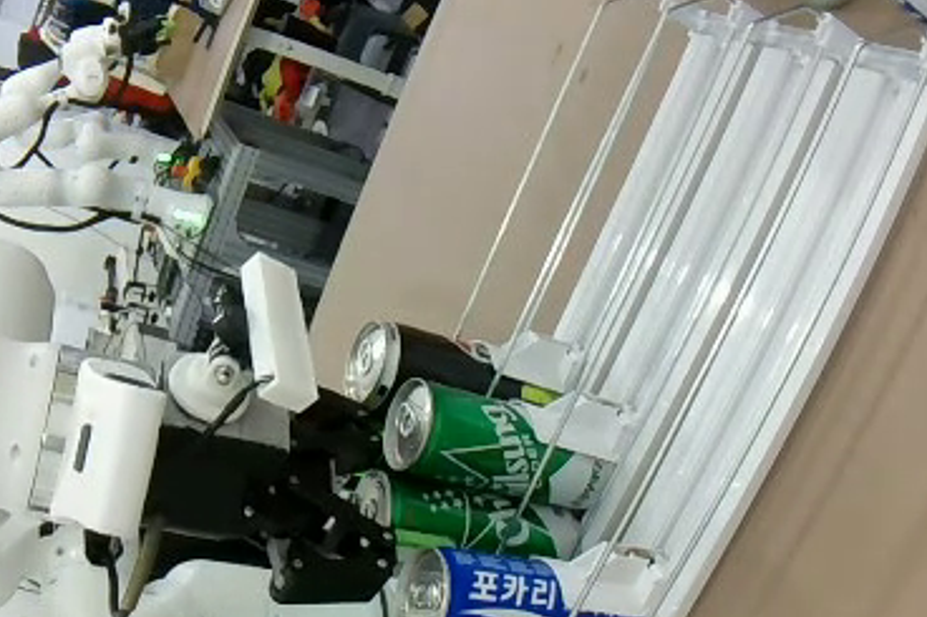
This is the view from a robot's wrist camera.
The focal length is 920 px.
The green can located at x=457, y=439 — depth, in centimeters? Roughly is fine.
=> The depth is 48 cm.
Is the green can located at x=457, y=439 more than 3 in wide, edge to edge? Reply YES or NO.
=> NO
